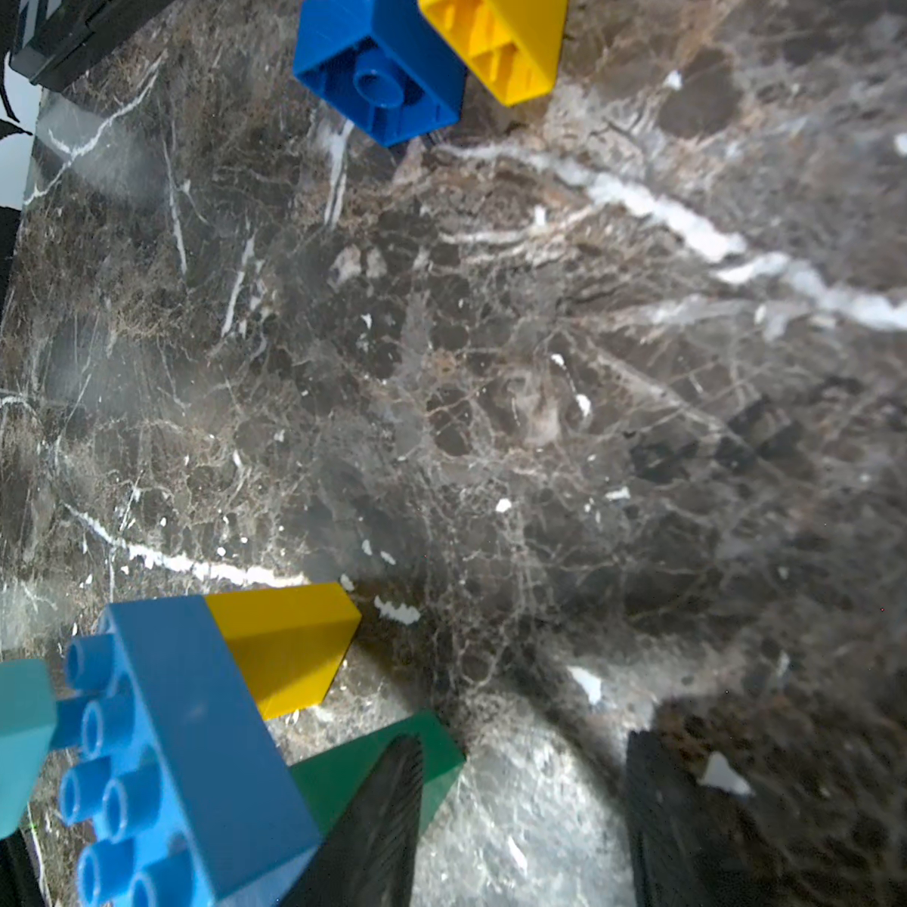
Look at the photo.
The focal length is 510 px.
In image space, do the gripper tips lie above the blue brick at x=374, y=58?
no
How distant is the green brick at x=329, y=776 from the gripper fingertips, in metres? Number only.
0.041
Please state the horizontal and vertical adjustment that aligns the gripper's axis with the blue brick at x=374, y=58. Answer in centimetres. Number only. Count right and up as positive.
-3.7, 11.6
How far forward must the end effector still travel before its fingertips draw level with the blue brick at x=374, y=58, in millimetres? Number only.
95
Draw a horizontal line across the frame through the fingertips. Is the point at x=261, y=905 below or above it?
below
